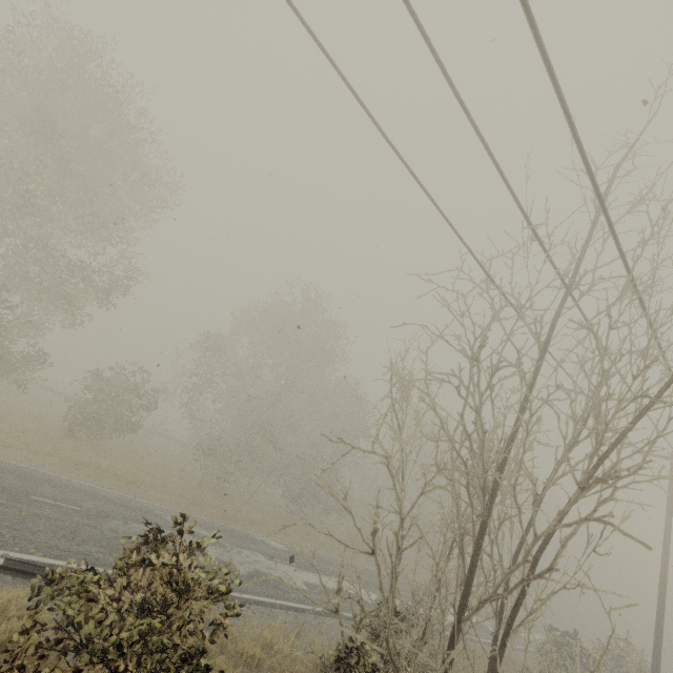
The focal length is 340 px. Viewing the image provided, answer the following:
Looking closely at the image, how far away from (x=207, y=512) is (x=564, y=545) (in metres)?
18.8

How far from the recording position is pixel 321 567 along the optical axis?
1823 cm

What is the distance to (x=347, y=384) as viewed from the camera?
30469mm

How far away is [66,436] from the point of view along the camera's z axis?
2125 cm

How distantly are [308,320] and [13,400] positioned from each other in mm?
22358

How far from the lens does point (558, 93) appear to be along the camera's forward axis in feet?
14.8

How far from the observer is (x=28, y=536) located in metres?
8.95

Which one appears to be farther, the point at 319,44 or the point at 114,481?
the point at 114,481

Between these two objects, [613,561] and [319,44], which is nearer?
[319,44]

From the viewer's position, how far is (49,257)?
17047 mm

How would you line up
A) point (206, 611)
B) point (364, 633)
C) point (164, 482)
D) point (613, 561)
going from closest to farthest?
point (206, 611)
point (364, 633)
point (164, 482)
point (613, 561)

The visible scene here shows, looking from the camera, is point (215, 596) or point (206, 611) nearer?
point (215, 596)

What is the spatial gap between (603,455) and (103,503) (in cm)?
1624

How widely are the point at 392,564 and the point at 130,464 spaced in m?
21.4

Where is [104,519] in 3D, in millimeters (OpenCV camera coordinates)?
(-8123, 6429, 11789)

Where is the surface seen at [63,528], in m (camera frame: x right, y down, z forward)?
(-8.17, 5.74, 10.07)

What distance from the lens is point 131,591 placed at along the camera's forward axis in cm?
516

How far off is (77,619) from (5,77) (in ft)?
68.0

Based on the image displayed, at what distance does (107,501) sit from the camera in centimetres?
1366

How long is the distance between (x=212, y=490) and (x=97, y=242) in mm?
17150

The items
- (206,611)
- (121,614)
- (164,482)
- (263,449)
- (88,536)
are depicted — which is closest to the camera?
(121,614)

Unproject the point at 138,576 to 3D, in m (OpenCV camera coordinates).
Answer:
(-2.65, 3.22, 4.50)

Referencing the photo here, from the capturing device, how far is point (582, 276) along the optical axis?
28.3 feet
